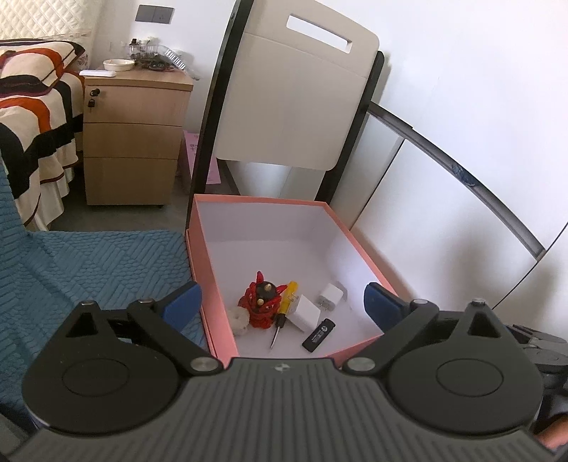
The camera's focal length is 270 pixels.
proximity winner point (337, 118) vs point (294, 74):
Point (294, 74).
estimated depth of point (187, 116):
1228 mm.
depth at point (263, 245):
581 mm.
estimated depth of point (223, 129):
424 mm.
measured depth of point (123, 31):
781 mm.
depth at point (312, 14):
354 mm.
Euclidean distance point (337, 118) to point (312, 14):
224 mm.
